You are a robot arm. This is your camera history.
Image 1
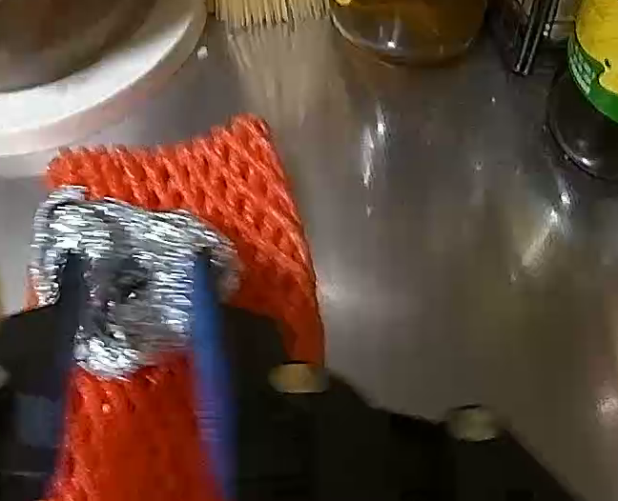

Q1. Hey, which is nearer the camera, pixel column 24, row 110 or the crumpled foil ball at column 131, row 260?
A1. The nearer one is the crumpled foil ball at column 131, row 260.

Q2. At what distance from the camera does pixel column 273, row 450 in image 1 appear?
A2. It's roughly 8.0cm from the lens.

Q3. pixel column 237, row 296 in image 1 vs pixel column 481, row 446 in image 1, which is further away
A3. My answer is pixel column 237, row 296 in image 1.

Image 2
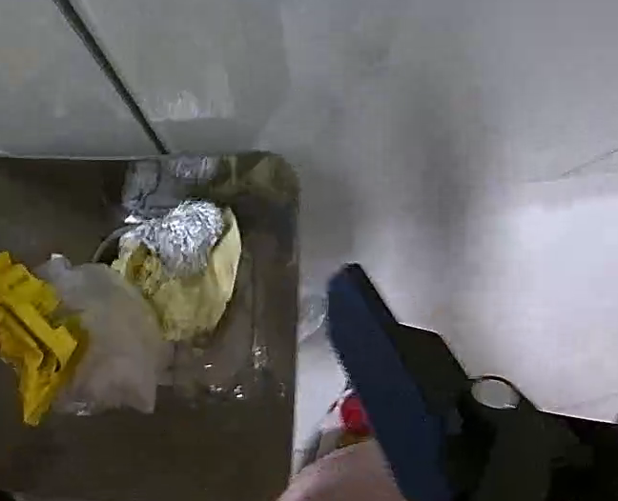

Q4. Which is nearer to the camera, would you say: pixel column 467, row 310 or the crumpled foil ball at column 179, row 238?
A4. The closer one is the crumpled foil ball at column 179, row 238.

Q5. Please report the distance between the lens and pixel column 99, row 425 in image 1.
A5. 13.9cm.

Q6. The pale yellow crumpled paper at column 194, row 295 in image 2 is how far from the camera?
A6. Looks like 30.3cm.

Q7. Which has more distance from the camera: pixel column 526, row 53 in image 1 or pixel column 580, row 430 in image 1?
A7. Pixel column 526, row 53 in image 1, I'd say.

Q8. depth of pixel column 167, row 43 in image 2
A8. 17.3cm or so.

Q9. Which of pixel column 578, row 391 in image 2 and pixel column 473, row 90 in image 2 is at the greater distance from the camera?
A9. The more distant is pixel column 578, row 391 in image 2.

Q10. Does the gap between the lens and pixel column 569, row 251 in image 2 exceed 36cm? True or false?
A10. True

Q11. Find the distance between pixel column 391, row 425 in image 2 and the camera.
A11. Looks like 9.5cm.

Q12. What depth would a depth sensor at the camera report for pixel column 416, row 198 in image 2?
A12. 61.5cm.

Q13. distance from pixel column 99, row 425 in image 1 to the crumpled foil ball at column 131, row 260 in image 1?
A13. About 4.5cm apart.

